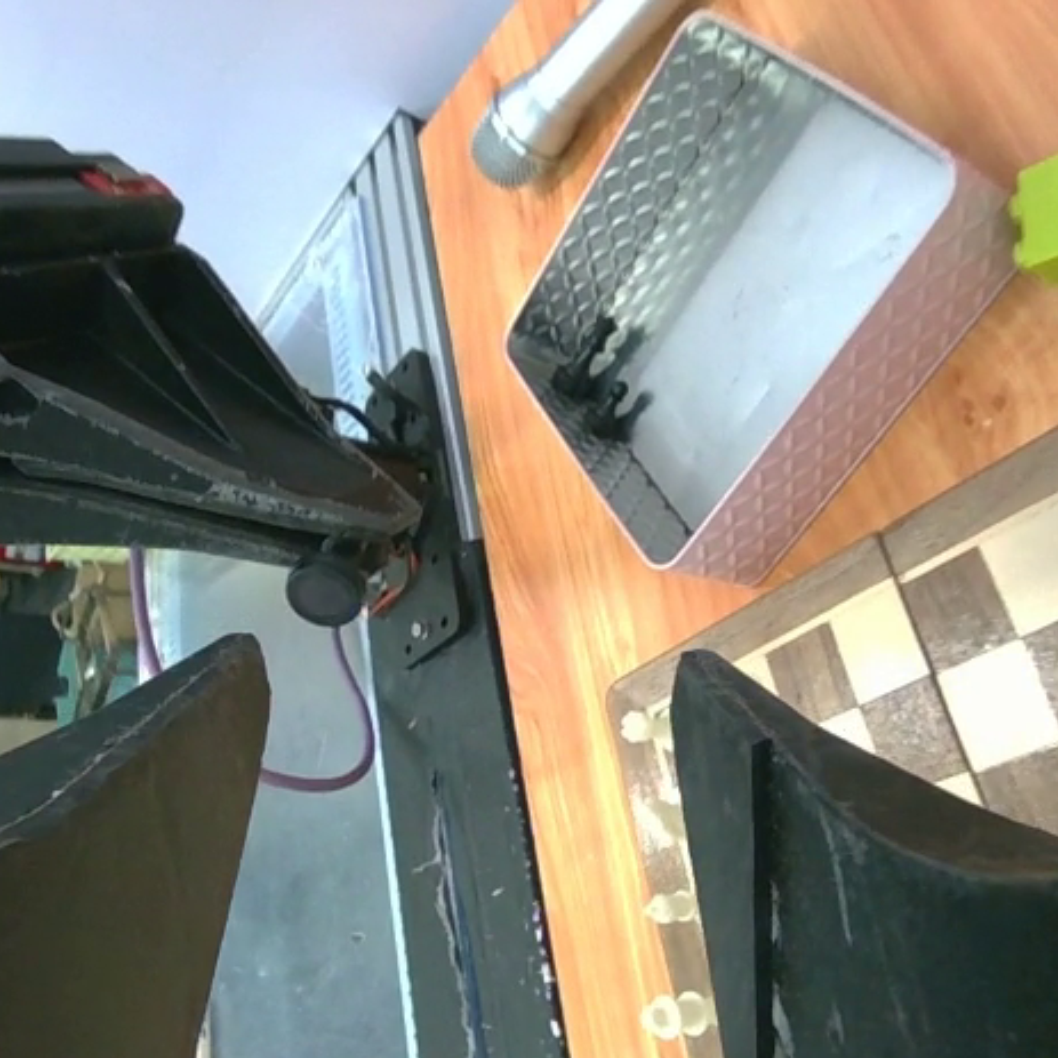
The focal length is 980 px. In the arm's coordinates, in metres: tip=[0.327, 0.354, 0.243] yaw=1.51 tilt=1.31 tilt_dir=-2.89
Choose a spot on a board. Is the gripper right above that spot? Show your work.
Board: at (1036, 645)
Spot straight below the gripper: (1048, 735)
Gap right in the picture: about 0.000 m
Gap up in the picture: about 0.025 m
Picture right, in the arm's axes = (cos(yaw), sin(yaw)) = (cos(1.51), sin(1.51)) = (0.061, 0.998)
Picture up, in the arm's axes = (-sin(yaw), cos(yaw)) = (-0.998, 0.061)
Move = gap right * picture right + gap up * picture up = 0.000 * (0.061, 0.998) + 0.025 * (-0.998, 0.061) = (-0.025, 0.002) m
Target = tip + move = (0.327, 0.354) + (-0.025, 0.002) = (0.302, 0.356) m
Distance to move = sqrt((-0.025)^2 + 0.002^2) = 0.025 m
Lined up (within 0.02 m)? 0.025 >= 0.02, so no
